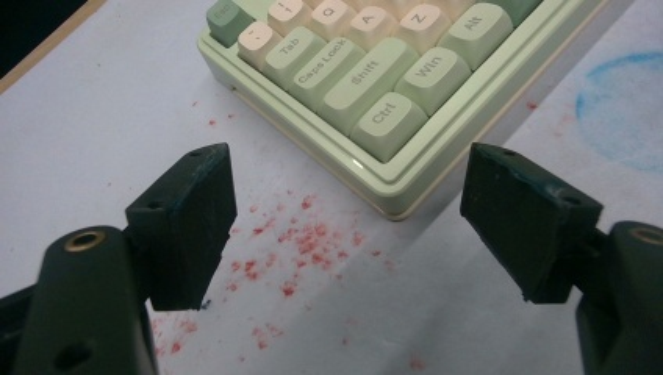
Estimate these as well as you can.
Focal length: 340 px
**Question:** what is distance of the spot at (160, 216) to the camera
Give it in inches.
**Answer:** ~2.8 inches

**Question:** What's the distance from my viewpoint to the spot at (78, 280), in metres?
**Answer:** ~0.060 metres

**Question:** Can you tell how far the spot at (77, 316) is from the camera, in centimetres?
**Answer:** ~5.3 centimetres

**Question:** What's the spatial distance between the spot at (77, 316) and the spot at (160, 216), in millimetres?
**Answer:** ~24 millimetres

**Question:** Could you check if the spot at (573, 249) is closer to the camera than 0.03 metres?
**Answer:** no

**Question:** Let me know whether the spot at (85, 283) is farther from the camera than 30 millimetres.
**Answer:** yes

